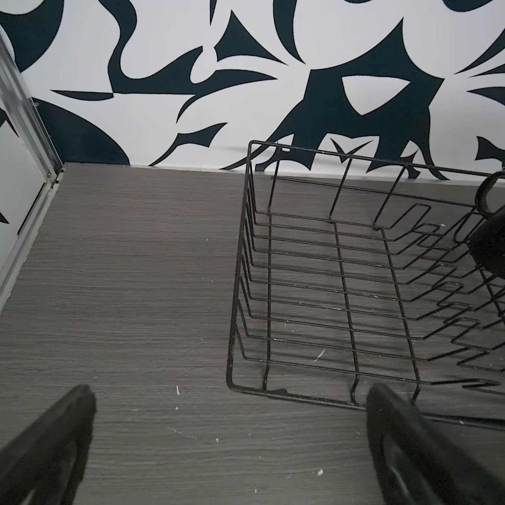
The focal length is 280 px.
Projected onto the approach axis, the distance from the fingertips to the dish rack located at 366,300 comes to 0.277m.
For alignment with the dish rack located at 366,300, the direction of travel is right.
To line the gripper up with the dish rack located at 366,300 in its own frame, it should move 0.212m right and 0.174m down.
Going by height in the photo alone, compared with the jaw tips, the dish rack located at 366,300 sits higher.
